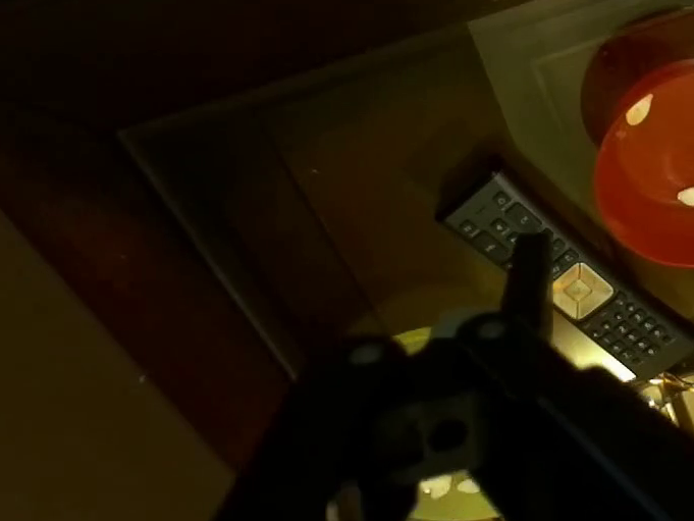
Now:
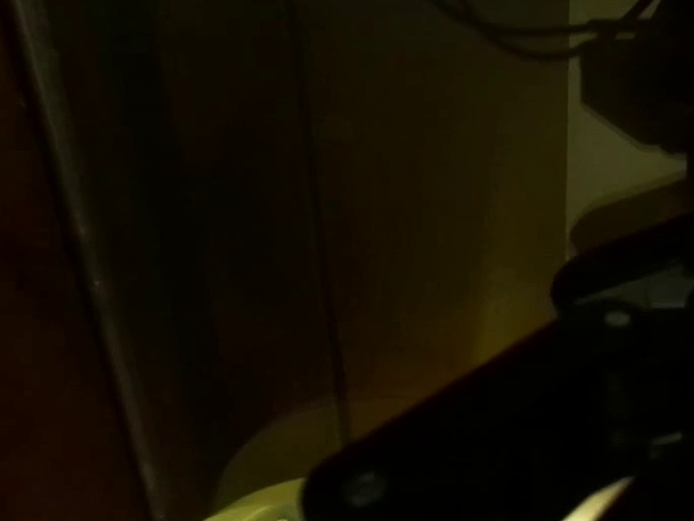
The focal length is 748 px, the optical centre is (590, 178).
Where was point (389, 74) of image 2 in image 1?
[327, 138]
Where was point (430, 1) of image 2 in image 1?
[332, 94]
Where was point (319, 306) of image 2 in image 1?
[343, 273]
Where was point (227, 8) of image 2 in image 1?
[228, 138]
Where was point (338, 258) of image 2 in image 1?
[342, 243]
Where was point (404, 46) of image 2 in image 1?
[328, 121]
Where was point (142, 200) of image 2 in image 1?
[237, 251]
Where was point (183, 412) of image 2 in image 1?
[300, 345]
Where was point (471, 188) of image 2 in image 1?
[396, 178]
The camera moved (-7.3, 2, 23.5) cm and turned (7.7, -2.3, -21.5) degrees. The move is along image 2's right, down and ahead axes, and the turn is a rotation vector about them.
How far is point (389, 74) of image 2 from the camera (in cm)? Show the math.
In image 1: (327, 138)
Lens distortion: small
With the camera's turn undone = (327, 138) rotated by (-7.7, 2.3, 21.5) degrees = (375, 150)
Parallax in y = 150 - 74 = 76 px
Pixels from centre = 150 - 178 = -28 px
Depth = (focal length * move down - pixels from centre * move ahead) / parallax = (748 * 2 - (-28) * 23.5) / 76 = (1496 - (-658)) / 76 = 2154 / 76 = 28.3 cm
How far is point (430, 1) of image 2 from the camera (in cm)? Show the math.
In image 1: (332, 94)
Lens distortion: small
With the camera's turn undone = (332, 94) rotated by (-7.7, 2.3, 21.5) degrees = (397, 112)
Parallax in y = 112 - 1 = 111 px
Pixels from centre = 112 - 178 = -66 px
Depth = (focal length * move down - pixels from centre * move ahead) / parallax = (748 * 2 - (-66) * 23.5) / 111 = (1496 - (-1551)) / 111 = 3047 / 111 = 27.5 cm
